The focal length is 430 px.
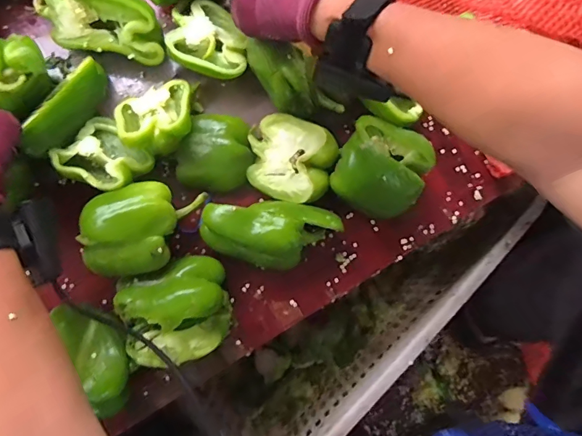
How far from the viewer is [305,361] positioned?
0.632m

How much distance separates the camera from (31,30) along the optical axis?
1.592 feet

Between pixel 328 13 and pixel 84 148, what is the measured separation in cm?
28.7

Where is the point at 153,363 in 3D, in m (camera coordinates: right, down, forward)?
(-0.124, 0.129, 0.382)

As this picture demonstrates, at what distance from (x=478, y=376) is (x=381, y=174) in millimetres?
578

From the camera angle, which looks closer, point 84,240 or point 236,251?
point 84,240

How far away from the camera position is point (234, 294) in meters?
0.459

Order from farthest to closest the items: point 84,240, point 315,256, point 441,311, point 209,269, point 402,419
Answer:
point 402,419, point 441,311, point 315,256, point 209,269, point 84,240

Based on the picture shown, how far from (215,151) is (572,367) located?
404 mm

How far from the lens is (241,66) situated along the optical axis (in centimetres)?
45.8

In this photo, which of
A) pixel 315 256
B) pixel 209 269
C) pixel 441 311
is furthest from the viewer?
pixel 441 311

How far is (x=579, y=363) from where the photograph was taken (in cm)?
44.8

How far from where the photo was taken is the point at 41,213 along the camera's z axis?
451mm

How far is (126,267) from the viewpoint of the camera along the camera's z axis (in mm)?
388

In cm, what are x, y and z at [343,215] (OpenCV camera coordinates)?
(5.5, -0.4, 48.0)

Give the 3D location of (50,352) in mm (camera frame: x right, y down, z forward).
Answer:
(-159, 88, 275)

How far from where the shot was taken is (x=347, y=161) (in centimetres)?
42.2

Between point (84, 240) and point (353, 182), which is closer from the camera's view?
point (84, 240)

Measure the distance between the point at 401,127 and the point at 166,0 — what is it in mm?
308

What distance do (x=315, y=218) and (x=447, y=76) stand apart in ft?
0.596

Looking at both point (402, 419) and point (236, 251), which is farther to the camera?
point (402, 419)

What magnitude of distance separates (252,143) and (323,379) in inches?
14.34

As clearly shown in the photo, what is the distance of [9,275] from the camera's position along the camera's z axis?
282 mm
